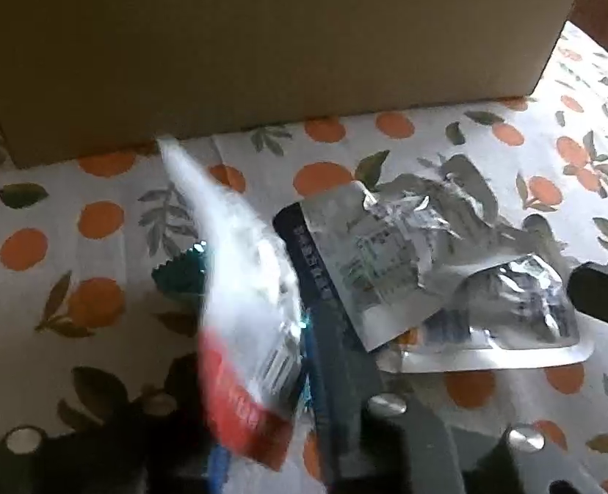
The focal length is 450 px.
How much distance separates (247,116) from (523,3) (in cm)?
15.7

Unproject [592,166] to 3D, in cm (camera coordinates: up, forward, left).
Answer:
(4.4, 23.1, -17.7)

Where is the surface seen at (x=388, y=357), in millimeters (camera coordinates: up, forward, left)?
(-38, 149, -29)

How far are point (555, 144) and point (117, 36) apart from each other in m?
0.240

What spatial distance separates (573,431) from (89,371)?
17.2cm

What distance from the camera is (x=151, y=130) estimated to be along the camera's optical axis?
18.6 centimetres

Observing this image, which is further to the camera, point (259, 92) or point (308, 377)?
point (259, 92)

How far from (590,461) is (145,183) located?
0.689 feet

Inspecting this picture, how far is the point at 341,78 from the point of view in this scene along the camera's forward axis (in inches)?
7.82

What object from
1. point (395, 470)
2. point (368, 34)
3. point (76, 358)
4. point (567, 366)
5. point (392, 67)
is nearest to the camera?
point (395, 470)

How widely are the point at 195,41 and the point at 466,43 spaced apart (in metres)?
0.137

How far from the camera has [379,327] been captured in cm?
14.8

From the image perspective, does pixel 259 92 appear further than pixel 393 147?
No

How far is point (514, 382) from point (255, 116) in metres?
0.158

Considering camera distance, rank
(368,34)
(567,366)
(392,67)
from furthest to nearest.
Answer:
(392,67) > (368,34) > (567,366)

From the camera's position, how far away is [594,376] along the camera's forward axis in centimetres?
15.1

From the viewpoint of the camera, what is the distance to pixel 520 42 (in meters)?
0.215

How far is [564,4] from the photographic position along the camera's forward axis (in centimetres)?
20.0

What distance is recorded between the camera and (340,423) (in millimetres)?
79

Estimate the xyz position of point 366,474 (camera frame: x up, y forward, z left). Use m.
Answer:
(-0.038, 0.068, -0.011)

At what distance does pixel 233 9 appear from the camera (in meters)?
0.149

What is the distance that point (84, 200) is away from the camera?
6.70 inches

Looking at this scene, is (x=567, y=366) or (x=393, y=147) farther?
(x=393, y=147)
